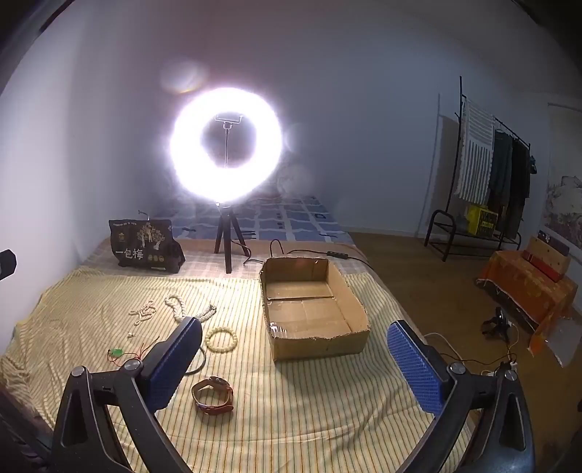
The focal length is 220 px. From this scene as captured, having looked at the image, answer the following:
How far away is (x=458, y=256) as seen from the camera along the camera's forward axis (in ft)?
5.628

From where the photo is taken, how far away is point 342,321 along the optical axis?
0.433 metres

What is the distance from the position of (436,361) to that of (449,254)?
2.193 meters

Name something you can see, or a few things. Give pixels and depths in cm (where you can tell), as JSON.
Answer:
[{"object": "cardboard box", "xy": [358, 309], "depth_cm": 39.9}, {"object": "clothes rack", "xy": [487, 170]}, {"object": "watch", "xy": [213, 396], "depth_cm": 26.3}, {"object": "bracelet", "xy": [220, 339]}]

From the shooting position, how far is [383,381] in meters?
0.300

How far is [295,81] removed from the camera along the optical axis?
142.8 centimetres

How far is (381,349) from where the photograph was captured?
37.2 centimetres

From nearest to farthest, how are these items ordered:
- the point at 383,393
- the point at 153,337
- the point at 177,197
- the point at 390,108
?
the point at 383,393 → the point at 153,337 → the point at 177,197 → the point at 390,108

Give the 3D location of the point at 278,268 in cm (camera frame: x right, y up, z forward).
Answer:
(-3.4, -3.9, 54.7)

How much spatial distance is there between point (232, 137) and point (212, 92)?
5.22 inches

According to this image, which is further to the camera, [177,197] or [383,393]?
[177,197]

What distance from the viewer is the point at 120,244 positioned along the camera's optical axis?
518 millimetres

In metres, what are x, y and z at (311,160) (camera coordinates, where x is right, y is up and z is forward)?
(0.154, 0.764, 1.737)

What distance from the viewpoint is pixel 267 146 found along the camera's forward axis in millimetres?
512

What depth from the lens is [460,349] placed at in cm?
73.3

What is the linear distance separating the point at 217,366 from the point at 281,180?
3.804 feet

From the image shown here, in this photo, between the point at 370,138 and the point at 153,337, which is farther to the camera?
the point at 370,138

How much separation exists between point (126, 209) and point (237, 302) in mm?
772
